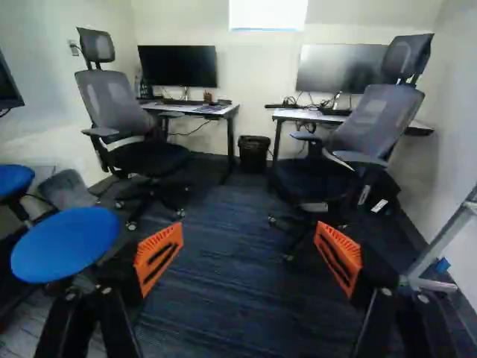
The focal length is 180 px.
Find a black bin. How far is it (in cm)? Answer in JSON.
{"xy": [254, 151], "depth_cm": 203.4}
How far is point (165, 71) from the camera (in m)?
1.83
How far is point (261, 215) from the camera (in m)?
1.55
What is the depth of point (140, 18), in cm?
181.3
